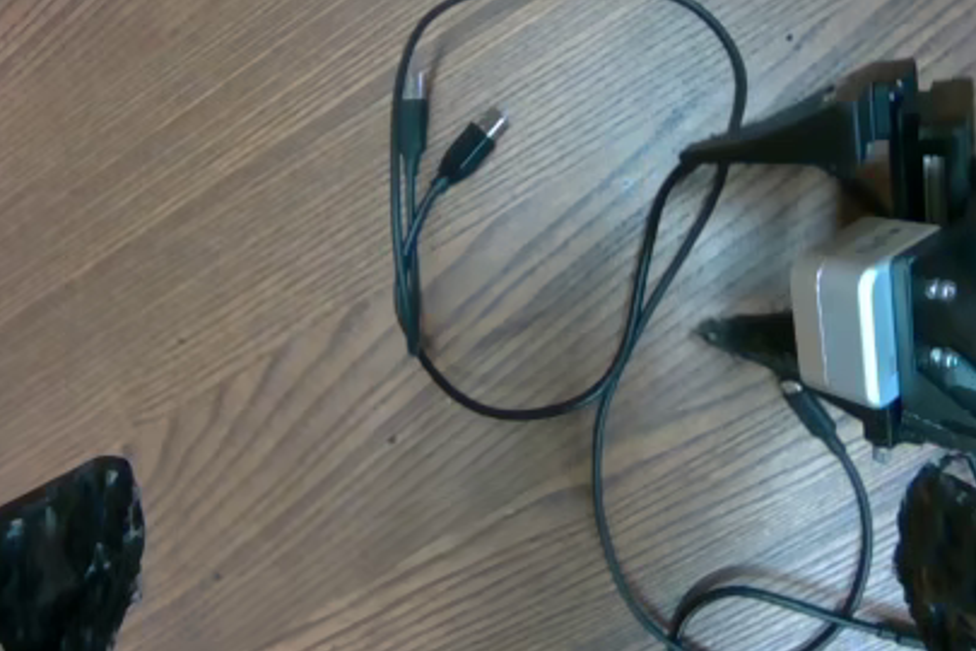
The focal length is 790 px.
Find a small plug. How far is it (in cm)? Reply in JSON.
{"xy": [471, 145], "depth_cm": 37.6}
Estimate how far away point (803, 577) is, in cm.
34.8
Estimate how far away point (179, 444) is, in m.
0.40
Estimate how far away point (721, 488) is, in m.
0.36
